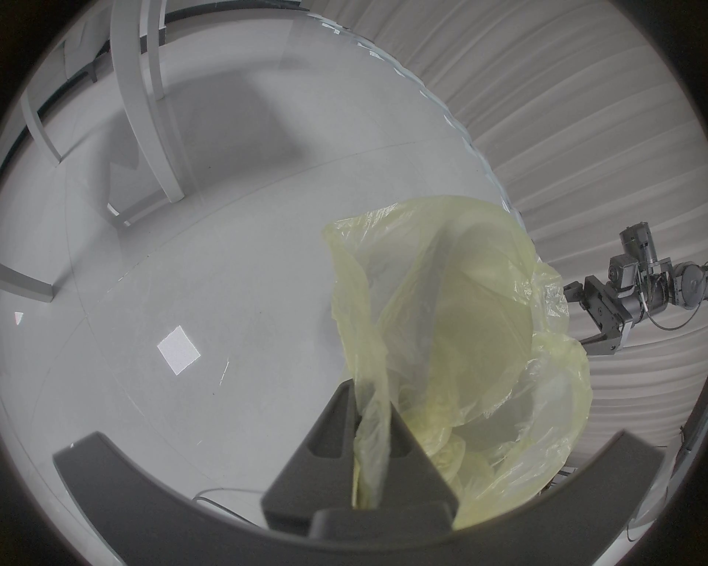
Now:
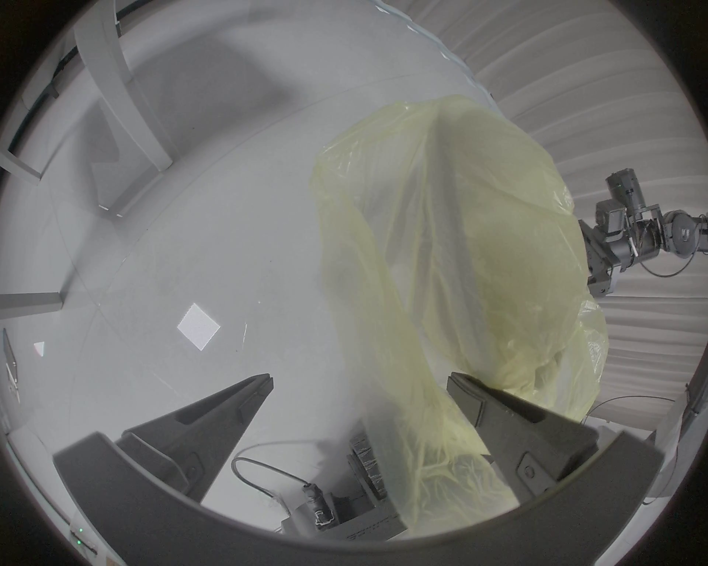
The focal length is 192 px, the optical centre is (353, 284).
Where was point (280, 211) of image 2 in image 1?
[276, 264]
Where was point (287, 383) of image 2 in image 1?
[259, 431]
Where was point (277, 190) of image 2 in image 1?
[276, 244]
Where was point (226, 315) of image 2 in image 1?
[208, 357]
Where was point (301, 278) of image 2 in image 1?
[287, 332]
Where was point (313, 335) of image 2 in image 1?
[292, 390]
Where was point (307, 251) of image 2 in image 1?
[297, 307]
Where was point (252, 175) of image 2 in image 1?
[255, 226]
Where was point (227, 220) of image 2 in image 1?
[224, 265]
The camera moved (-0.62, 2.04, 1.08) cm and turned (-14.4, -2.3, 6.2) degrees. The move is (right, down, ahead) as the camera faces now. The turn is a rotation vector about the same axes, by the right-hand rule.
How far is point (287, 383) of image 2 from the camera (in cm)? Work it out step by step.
Match in image 1: (259, 431)
Lens distortion: too large to triangulate
Depth ≈ 26.7 cm
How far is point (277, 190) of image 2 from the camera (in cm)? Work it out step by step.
Match in image 1: (276, 244)
Lens distortion: too large to triangulate
Depth ≈ 26.1 cm
